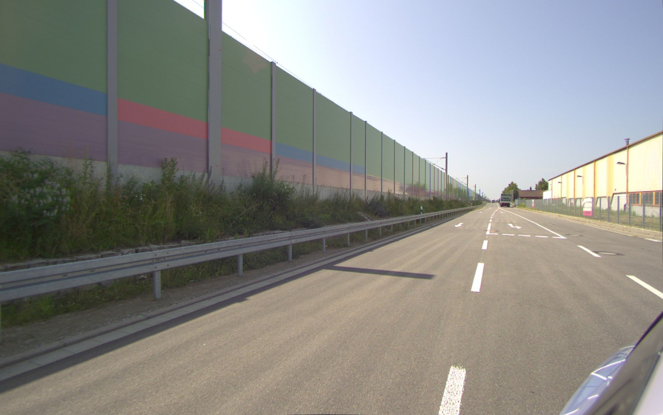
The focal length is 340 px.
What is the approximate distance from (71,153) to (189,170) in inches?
127

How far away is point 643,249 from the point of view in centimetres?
1143

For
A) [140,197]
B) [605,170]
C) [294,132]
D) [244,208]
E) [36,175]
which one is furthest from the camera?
[605,170]

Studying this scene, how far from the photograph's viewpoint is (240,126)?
11994 mm

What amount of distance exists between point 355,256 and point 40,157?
7489 mm

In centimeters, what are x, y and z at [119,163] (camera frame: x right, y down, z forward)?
(-492, -91, 811)

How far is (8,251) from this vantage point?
5.24 m

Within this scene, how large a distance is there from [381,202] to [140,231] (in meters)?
16.5

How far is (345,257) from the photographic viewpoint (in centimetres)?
975

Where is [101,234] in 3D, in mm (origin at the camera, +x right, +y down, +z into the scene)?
(-4415, 587, 6694)

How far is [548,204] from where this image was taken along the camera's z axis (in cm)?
5820

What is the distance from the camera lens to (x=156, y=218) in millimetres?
7627

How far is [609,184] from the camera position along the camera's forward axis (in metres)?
49.7

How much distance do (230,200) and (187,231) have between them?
7.86ft

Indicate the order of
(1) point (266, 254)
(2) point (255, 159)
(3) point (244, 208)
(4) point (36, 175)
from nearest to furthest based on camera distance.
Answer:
(4) point (36, 175) < (1) point (266, 254) < (3) point (244, 208) < (2) point (255, 159)

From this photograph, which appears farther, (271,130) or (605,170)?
(605,170)

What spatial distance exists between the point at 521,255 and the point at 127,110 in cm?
1091

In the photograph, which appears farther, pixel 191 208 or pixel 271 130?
pixel 271 130

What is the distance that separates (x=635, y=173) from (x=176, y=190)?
2005 inches

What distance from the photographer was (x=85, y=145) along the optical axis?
7393 mm

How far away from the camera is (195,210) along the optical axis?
9.05 metres

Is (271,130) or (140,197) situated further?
(271,130)

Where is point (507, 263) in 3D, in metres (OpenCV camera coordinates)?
(4.36, 1.39, 8.29)
